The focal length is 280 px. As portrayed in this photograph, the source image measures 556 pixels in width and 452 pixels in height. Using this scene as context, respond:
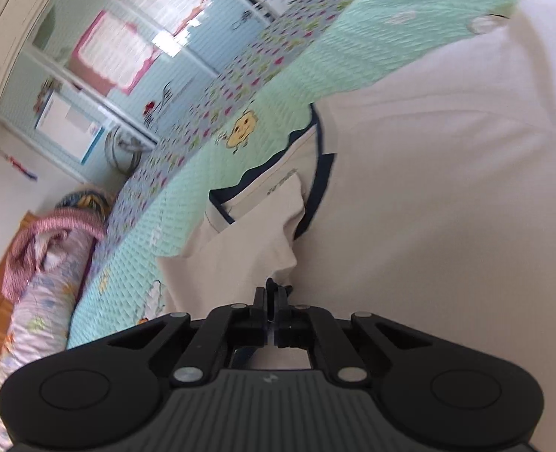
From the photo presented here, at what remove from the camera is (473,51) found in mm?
170

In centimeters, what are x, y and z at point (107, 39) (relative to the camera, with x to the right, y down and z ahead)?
(-125.2, -138.8, 143.1)

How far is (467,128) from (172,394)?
0.213m

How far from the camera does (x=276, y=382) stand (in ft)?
0.179

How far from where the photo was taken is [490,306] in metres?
0.102

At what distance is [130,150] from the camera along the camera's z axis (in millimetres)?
2071

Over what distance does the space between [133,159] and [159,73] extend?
0.783 metres

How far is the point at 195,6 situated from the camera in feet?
4.803

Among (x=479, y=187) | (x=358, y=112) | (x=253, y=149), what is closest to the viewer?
(x=479, y=187)

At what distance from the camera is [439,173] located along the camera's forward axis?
0.158 metres

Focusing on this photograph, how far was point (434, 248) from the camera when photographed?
0.456 feet

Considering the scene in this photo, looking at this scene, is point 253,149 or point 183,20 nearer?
point 253,149

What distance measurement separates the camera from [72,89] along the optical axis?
5.172 feet

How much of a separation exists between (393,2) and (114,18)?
6.746ft

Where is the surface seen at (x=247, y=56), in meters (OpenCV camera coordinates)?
(-0.108, -0.613, 0.871)

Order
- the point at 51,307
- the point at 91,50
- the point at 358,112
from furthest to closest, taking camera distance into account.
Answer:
the point at 91,50 > the point at 51,307 > the point at 358,112

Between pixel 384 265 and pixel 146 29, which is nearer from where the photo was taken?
pixel 384 265

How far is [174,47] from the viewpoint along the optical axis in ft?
5.361

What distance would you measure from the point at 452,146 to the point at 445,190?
3.6 centimetres

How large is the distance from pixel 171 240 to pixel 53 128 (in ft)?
7.730

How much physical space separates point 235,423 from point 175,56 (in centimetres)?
221.1

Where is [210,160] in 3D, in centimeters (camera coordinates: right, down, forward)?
(-12.5, -12.2, 49.7)
